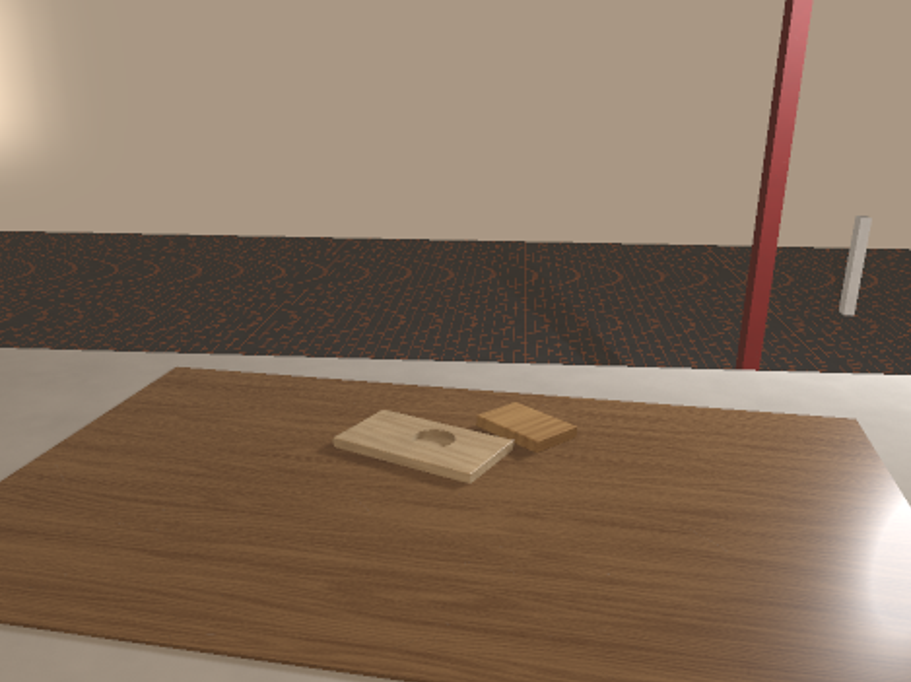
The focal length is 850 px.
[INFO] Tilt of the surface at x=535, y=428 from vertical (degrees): 89°
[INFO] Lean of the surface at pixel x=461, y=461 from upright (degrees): 88°
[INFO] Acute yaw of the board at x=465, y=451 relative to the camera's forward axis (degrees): 60°
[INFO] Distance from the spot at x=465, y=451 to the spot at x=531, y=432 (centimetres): 6 centimetres
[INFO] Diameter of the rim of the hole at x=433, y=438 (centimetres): 4 centimetres
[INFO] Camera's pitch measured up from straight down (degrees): 72°
